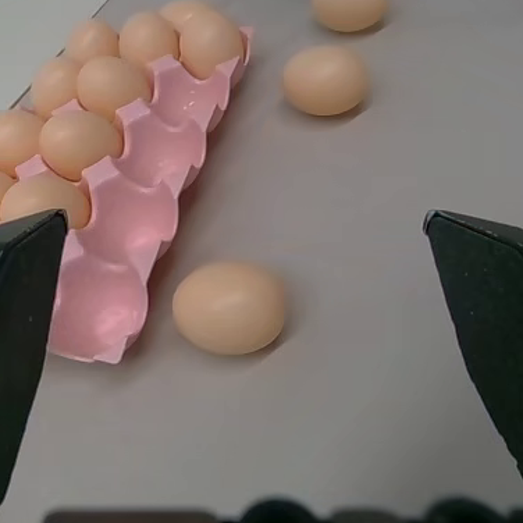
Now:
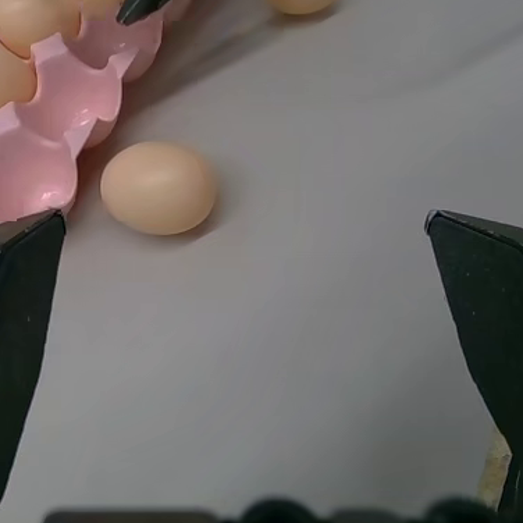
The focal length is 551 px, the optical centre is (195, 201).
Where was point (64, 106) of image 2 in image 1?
[120, 227]
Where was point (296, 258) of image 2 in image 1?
[376, 365]
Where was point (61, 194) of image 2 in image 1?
[130, 318]
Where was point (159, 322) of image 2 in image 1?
[248, 444]
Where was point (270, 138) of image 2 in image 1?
[326, 243]
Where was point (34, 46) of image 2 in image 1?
[86, 172]
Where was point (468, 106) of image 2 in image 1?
[512, 196]
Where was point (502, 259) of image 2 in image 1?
on the gripper
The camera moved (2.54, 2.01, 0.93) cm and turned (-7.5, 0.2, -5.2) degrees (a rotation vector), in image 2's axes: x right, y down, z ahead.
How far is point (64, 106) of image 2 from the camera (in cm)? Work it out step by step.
Match in image 1: (120, 227)
Lens distortion: small
With the camera's turn undone = (120, 227) rotated by (7.5, -0.2, 5.2) degrees = (119, 148)
Shift in x = 119 − 64 = 55 px
Pixels from centre = 119 − 195 = -76 px
Depth = (focal length × move right − pixels from centre × move ahead) ÷ shift = (551 × 2.54 − (-76) × 0.93) ÷ 55 = (1399.54 − (-70.68)) ÷ 55 = 1470.22 ÷ 55 = 26.7 cm
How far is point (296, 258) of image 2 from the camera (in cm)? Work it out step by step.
Match in image 1: (376, 365)
Lens distortion: small
With the camera's turn undone = (376, 365) rotated by (7.5, -0.2, 5.2) degrees = (356, 304)
Shift in x = 356 − 296 = 60 px
Pixels from centre = 356 − 195 = 161 px
Depth = (focal length × move right − pixels from centre × move ahead) ÷ shift = (551 × 2.54 − 161 × 0.93) ÷ 60 = (1399.54 − 149.73) ÷ 60 = 1249.81 ÷ 60 = 20.8 cm
